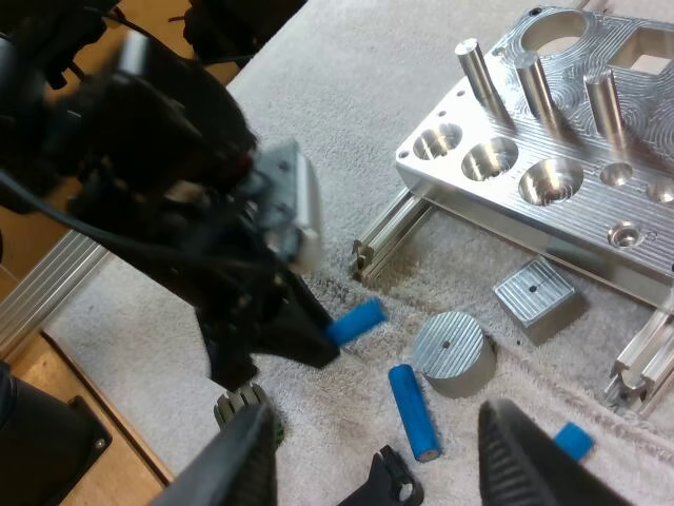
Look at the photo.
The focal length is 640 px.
point (591, 108) vs point (631, 452) nearer camera - Point (631, 452).
point (646, 38) ↔ point (631, 452) distance - 290 millimeters.
point (375, 264) to point (591, 108) dist - 194 millimeters.
range point (639, 460) to point (226, 212) - 263 millimeters.
distance from camera to point (646, 38) - 460 millimeters.
depth of point (226, 212) - 349 millimeters.
